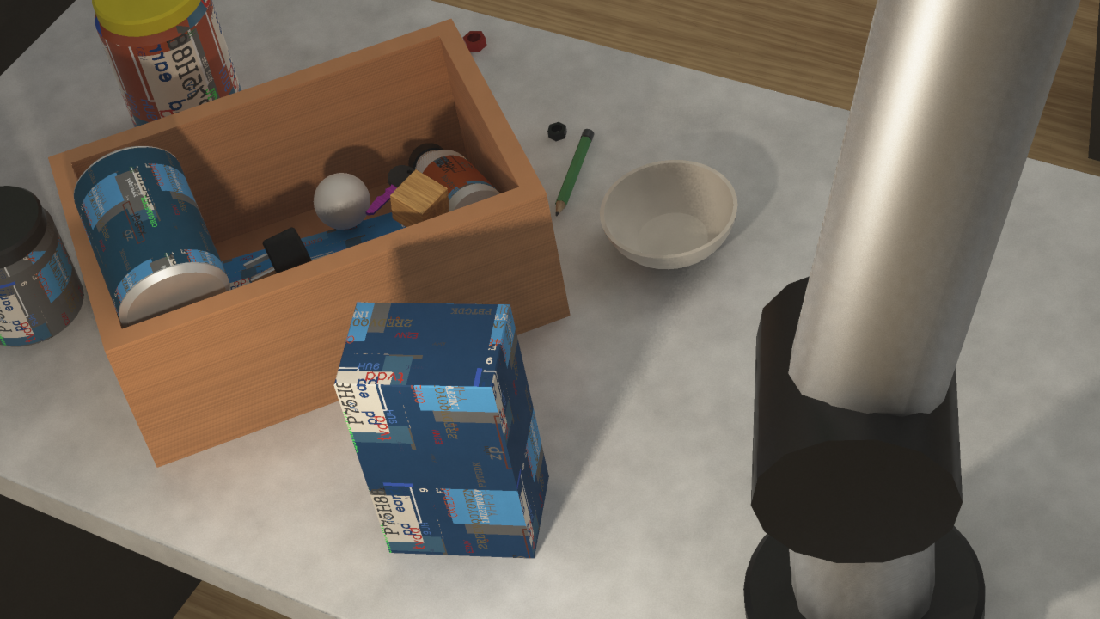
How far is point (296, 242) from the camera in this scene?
1.414m

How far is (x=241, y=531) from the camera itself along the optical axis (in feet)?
4.451

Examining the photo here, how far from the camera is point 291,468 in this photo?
138.6cm

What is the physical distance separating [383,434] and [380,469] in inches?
1.41

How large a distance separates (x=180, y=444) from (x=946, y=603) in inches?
20.47

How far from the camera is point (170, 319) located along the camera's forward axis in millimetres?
1327

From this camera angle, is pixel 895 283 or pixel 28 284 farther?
pixel 28 284

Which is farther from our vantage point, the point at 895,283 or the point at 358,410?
the point at 358,410

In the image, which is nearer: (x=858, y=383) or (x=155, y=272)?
(x=858, y=383)

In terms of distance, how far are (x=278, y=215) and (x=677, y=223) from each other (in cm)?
29.7

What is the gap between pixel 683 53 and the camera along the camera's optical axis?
2.877 m

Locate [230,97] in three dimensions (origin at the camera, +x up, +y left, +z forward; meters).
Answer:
(0.149, 0.225, 1.465)

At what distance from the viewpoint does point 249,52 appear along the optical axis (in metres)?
1.686

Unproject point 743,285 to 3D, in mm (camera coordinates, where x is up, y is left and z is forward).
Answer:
(16, -134, 1441)

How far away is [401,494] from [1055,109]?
65.03 inches

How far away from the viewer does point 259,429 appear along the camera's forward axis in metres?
1.413

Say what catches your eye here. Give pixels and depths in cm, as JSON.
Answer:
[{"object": "pencil", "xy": [574, 169], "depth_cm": 153.0}, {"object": "key", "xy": [394, 181], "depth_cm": 146.7}]

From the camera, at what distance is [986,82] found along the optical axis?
2.861 feet
